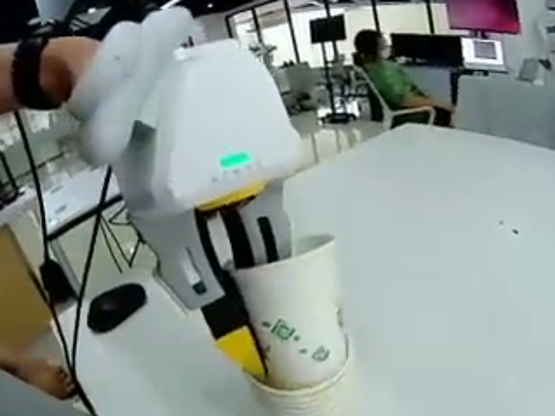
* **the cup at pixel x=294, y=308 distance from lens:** 19.4 centimetres
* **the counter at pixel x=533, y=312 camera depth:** 34.9 centimetres
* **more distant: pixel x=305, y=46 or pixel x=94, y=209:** pixel x=305, y=46
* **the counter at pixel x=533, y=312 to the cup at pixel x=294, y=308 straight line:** 34.2 centimetres
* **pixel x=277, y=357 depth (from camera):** 20.5 centimetres
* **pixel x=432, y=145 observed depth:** 96.3 centimetres
